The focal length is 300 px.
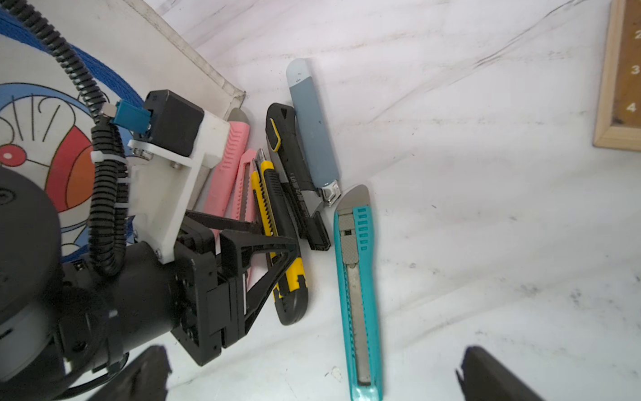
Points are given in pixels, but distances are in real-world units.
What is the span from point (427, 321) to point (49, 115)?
333mm

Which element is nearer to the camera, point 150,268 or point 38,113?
point 150,268

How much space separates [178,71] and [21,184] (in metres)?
0.25

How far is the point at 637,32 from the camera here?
204 mm

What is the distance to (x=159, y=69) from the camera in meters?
0.30

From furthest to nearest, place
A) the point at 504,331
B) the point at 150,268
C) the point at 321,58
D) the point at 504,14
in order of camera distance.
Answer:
the point at 321,58 > the point at 504,14 > the point at 504,331 > the point at 150,268

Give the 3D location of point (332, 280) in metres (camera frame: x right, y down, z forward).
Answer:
(0.010, 0.065, 0.266)

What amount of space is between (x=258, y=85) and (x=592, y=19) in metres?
0.32

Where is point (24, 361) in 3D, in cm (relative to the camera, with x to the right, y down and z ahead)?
(-11.4, 5.8, 11.5)

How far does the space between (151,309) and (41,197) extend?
0.280ft

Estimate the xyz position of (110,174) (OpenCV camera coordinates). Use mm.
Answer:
(-108, -13, 152)

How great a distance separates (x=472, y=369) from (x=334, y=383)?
176mm

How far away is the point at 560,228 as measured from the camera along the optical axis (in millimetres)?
215

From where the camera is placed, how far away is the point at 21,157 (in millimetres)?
228

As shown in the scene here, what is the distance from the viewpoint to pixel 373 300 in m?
0.24

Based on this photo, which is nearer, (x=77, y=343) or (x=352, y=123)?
(x=77, y=343)

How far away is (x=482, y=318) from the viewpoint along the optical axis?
0.715ft

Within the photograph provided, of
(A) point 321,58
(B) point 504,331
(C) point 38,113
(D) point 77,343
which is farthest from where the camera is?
(A) point 321,58

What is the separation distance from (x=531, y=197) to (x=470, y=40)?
146mm

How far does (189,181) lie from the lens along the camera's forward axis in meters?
0.17

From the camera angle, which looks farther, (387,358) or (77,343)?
(387,358)

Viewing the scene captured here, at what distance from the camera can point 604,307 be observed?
0.20 meters

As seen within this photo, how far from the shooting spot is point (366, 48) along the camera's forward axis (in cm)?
32.3
